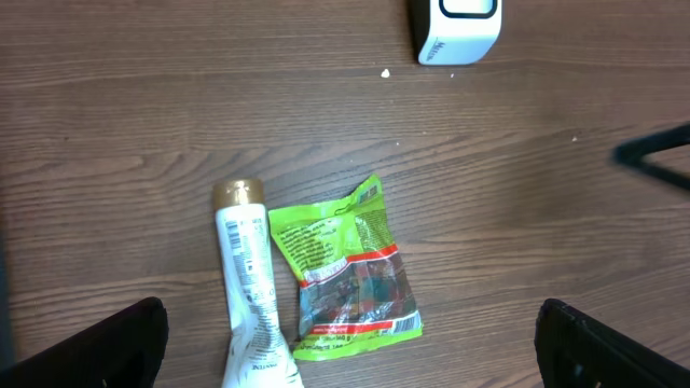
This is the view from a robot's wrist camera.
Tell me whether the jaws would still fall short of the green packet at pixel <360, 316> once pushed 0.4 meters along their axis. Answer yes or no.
no
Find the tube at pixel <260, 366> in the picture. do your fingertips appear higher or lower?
higher
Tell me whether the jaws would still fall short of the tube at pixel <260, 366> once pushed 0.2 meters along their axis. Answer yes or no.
no
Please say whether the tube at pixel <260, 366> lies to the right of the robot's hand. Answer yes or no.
no
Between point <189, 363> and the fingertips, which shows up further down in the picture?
point <189, 363>
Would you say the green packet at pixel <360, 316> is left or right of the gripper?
right
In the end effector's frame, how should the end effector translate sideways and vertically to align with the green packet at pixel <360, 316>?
right 0.014 meters and down 0.184 meters
